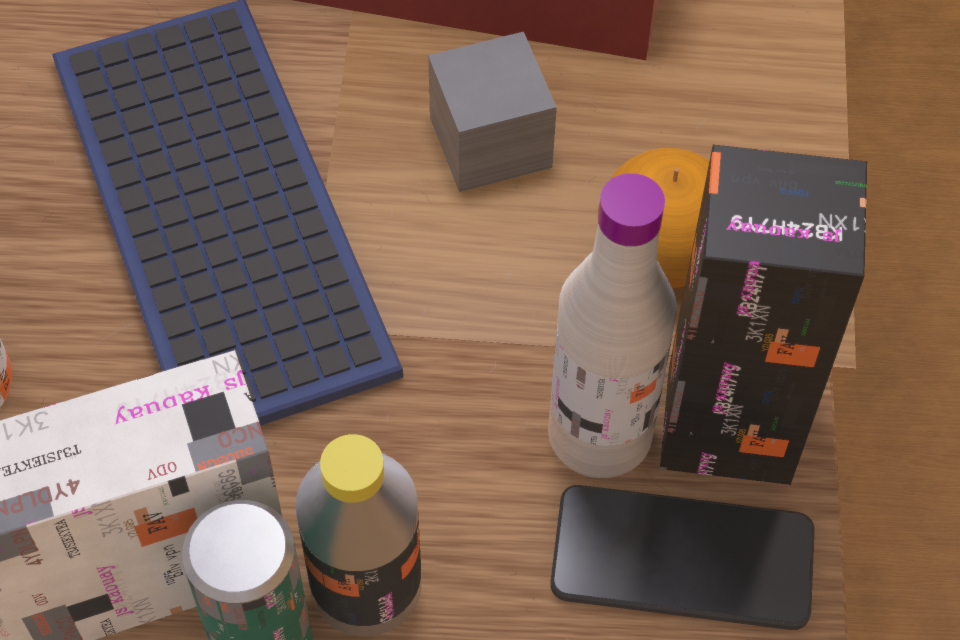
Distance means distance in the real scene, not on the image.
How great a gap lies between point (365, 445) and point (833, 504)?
0.974 feet

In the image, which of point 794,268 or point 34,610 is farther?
point 34,610

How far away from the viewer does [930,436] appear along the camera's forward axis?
2031 millimetres

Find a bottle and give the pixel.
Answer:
(360, 537)

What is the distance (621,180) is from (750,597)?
0.264 metres

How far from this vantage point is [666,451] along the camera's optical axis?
0.997 metres

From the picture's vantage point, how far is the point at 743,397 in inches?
36.80

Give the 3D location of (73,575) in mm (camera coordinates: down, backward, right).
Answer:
(127, -890, -202)

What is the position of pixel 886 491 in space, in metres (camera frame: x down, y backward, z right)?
(0.191, -1.994, 0.452)

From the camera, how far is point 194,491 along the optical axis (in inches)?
33.94

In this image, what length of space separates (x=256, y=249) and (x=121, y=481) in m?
0.258

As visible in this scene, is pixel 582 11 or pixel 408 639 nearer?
pixel 408 639

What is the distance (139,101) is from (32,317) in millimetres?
159

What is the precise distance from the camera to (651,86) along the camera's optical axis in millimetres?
1160

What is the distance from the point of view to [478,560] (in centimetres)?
98.7

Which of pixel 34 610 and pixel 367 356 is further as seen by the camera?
pixel 367 356

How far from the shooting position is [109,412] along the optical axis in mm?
864

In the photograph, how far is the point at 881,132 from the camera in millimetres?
2253
